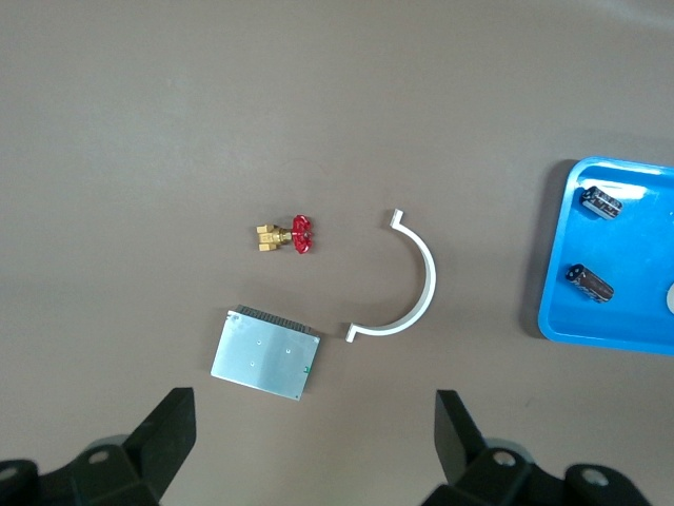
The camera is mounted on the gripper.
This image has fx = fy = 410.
Under 900 mm from my fingertips to the white curved clip?
(a) Yes (b) No
a
Shift the hand to face the red handwheel: how much over and up or down?
(a) 40 mm to the left, then 62 mm down (b) 40 mm to the right, then 62 mm up (c) 40 mm to the left, then 62 mm up (d) 40 mm to the right, then 62 mm down
c
What is the forward (approach-axis) distance from the jaw tips to the red handwheel?
(a) 242 mm (b) 378 mm (c) 155 mm
b
